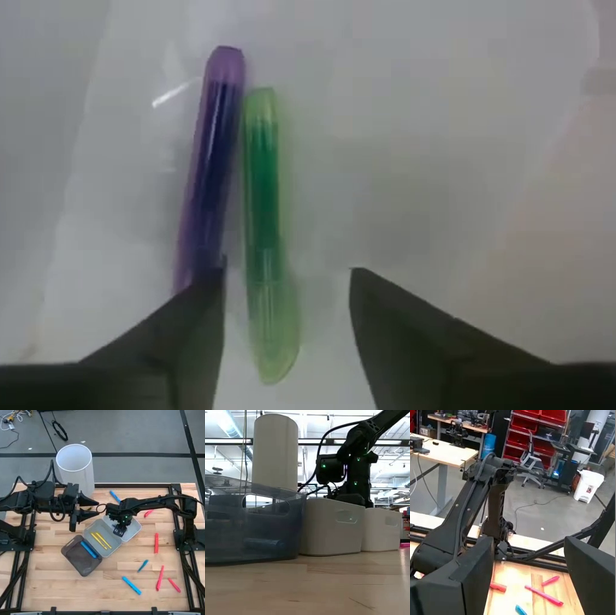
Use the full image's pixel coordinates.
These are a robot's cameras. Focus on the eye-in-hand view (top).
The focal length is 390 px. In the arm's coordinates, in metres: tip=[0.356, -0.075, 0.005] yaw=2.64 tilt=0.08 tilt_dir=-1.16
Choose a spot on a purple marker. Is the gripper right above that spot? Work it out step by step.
Purple marker: pixel (209, 170)
Going straight down, the gripper lands at: (289, 272)
Gap right in the image ≈ -0.022 m
Gap up in the image ≈ 0.031 m
Image right, in the arm's axes = (cos(yaw), sin(yaw)) = (cos(2.64), sin(2.64)) = (-0.877, 0.481)
Image up, in the arm's axes = (-sin(yaw), cos(yaw)) = (-0.481, -0.877)
Move = gap right × image right + gap up × image up = -0.022 × (-0.877, 0.481) + 0.031 × (-0.481, -0.877) = (0.004, -0.038) m
Goal = tip + move = (0.356, -0.075) + (0.004, -0.038) = (0.360, -0.113) m
Distance to move = √(0.004² + (-0.038)²) = 0.038 m
Lined up (within 0.02 m)? 0.038 ≥ 0.02, so no
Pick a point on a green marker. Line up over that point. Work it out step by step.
Green marker: pixel (268, 229)
Going straight down, the gripper lands at: (289, 272)
Gap right in the image ≈ -0.006 m
Gap up in the image ≈ 0.015 m
Image right, in the arm's axes = (cos(yaw), sin(yaw)) = (cos(2.64), sin(2.64)) = (-0.877, 0.481)
Image up, in the arm's axes = (-sin(yaw), cos(yaw)) = (-0.481, -0.877)
Move = gap right × image right + gap up × image up = -0.006 × (-0.877, 0.481) + 0.015 × (-0.481, -0.877) = (-0.002, -0.016) m
Goal = tip + move = (0.356, -0.075) + (-0.002, -0.016) = (0.354, -0.091) m
Distance to move = √((-0.002)² + (-0.016)²) = 0.016 m
Already lined up (within 0.02 m)? 0.016 < 0.02, so yes
